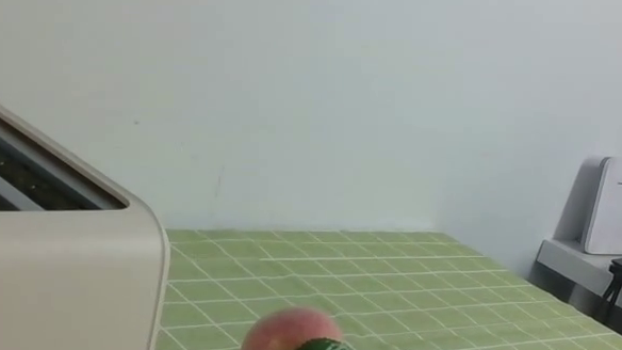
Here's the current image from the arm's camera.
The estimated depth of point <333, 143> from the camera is 104.0 centimetres.
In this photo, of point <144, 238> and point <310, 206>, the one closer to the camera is point <144, 238>.
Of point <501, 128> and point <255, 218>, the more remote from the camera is point <501, 128>.
